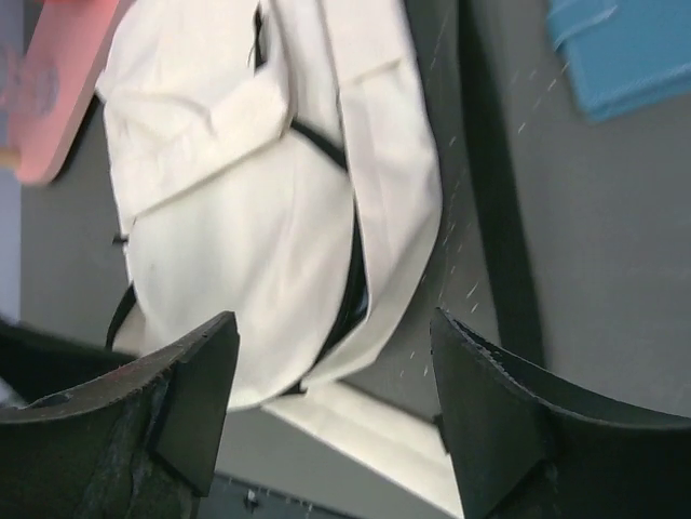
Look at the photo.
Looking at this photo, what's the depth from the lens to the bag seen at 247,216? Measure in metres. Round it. 0.28 m
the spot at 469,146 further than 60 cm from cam no
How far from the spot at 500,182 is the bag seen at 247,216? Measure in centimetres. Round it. 16 cm
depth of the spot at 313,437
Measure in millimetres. 338 mm
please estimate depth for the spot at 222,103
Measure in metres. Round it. 0.29 m
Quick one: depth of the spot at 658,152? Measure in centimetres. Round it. 22 cm
